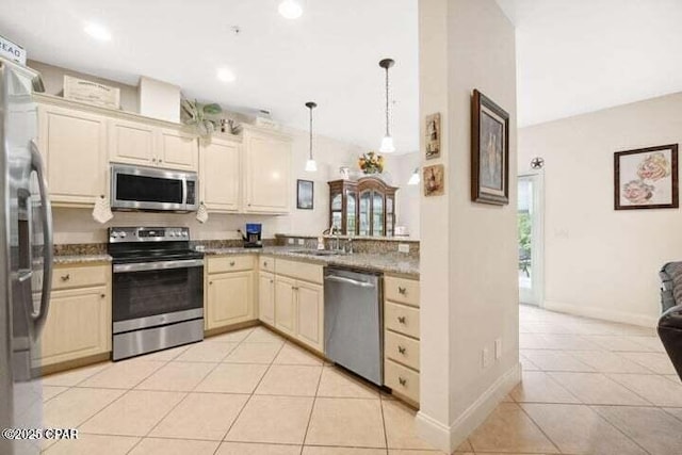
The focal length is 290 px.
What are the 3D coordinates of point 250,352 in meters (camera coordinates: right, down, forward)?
(-0.84, 1.16, 2.74)

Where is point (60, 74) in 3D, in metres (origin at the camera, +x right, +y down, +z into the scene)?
(-2.64, -1.44, 2.76)

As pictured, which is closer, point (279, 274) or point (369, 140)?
point (279, 274)

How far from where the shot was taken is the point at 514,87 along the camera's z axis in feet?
7.07

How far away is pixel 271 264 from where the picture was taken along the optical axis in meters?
3.18

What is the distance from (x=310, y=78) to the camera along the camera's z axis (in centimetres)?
300

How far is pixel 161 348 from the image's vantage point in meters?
2.75

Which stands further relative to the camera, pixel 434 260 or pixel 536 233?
pixel 536 233

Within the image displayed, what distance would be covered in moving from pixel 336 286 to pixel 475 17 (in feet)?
6.50

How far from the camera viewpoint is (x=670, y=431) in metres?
1.64

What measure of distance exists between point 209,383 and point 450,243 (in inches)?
78.7

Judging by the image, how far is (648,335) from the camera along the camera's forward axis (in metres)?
3.10

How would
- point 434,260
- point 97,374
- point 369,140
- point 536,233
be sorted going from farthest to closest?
point 369,140, point 536,233, point 97,374, point 434,260

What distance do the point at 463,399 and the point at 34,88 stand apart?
389cm

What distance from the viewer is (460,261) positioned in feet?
5.16

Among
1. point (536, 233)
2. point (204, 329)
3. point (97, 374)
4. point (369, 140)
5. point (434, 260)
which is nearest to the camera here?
point (434, 260)

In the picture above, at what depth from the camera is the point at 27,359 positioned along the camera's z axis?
1.14 metres

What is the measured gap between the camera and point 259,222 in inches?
160

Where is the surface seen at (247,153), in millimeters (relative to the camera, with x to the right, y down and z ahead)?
(-1133, -893, 3570)

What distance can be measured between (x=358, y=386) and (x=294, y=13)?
2.63m

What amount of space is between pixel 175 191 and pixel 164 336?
1.43 meters

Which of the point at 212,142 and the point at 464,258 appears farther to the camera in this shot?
the point at 212,142

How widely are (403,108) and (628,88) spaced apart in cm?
235
